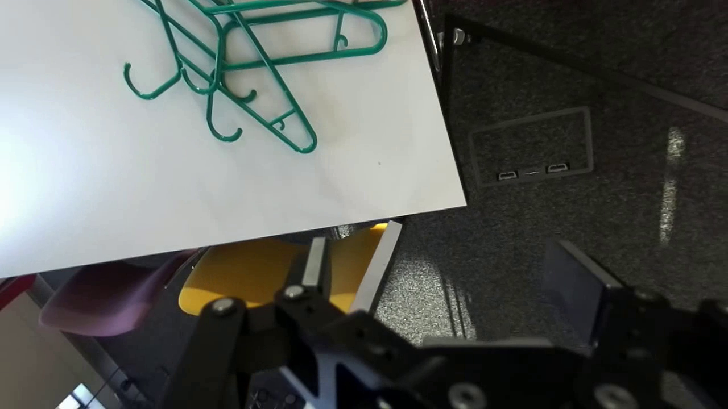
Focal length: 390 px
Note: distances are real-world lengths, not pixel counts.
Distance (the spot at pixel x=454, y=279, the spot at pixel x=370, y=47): 50.3 inches.
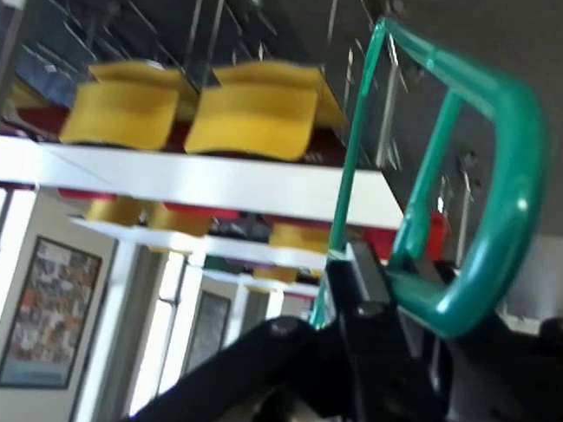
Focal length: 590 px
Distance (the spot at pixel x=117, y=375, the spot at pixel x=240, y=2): 183.9 inches.
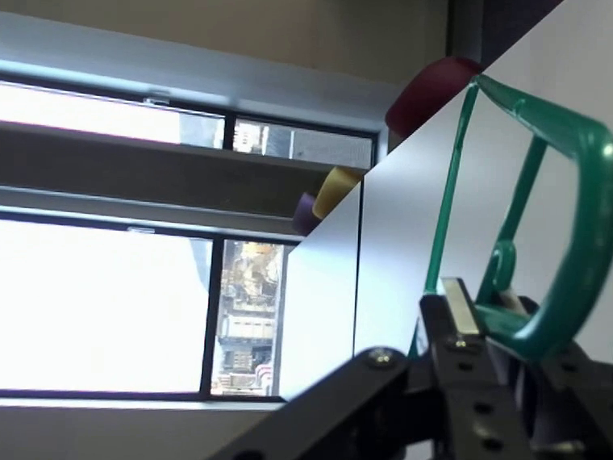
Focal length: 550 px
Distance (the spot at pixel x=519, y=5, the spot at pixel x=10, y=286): 115.9 inches.
